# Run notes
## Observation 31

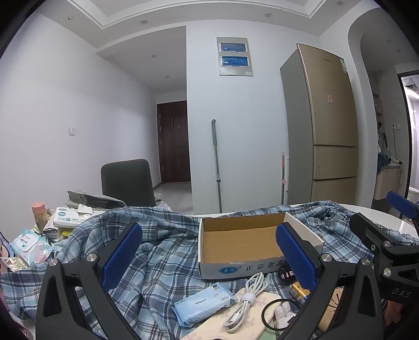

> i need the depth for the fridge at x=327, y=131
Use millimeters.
about 887 millimetres
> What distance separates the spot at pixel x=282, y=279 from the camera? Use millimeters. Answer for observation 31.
about 204 millimetres
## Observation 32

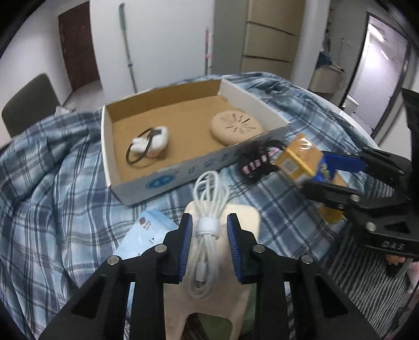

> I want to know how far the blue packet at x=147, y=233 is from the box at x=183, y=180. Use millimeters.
about 71 millimetres
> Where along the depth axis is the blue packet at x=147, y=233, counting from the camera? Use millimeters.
about 114 millimetres
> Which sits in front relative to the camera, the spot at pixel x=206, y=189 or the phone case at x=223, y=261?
the phone case at x=223, y=261
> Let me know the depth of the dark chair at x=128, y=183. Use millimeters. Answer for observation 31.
about 961 millimetres
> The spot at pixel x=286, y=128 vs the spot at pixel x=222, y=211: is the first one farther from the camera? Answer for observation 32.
yep
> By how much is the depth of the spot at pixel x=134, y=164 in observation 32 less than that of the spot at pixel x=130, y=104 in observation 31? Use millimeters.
2331 millimetres
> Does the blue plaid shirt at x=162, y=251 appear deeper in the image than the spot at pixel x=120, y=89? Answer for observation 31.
nope
